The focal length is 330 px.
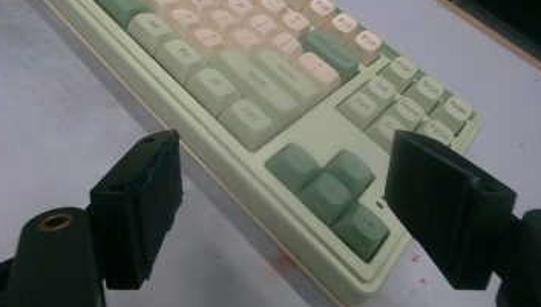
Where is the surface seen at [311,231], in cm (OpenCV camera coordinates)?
(1.6, 3.1, 13.5)

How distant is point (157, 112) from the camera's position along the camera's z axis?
0.522 feet

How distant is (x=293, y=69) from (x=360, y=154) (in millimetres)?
56

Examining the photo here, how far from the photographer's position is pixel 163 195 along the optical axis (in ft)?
0.268

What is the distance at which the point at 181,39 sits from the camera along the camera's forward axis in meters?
0.170

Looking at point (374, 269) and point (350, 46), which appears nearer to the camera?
point (374, 269)

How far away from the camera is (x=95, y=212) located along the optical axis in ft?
0.214

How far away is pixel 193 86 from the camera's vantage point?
0.154 m

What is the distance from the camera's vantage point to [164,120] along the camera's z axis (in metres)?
0.158

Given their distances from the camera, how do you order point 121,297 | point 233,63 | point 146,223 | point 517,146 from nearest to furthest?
point 146,223, point 121,297, point 233,63, point 517,146

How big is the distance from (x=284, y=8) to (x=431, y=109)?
0.106 meters

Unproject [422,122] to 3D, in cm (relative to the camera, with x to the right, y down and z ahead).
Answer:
(8.4, -1.8, 18.7)

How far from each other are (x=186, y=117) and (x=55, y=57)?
3.29 inches

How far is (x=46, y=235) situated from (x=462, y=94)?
31.0 centimetres

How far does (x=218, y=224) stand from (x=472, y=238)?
0.325 feet

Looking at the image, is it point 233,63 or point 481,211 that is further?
point 233,63

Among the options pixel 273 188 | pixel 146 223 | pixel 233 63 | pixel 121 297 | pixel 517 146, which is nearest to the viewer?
pixel 146 223

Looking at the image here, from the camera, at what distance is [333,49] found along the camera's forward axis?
0.192 m

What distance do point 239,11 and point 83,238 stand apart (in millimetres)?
165

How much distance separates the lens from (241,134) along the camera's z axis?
147mm

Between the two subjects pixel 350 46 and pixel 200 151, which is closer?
pixel 200 151

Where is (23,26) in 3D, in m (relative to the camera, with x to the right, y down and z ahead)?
(-0.134, -0.068, 0.172)

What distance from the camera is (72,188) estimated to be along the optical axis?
13.3 cm
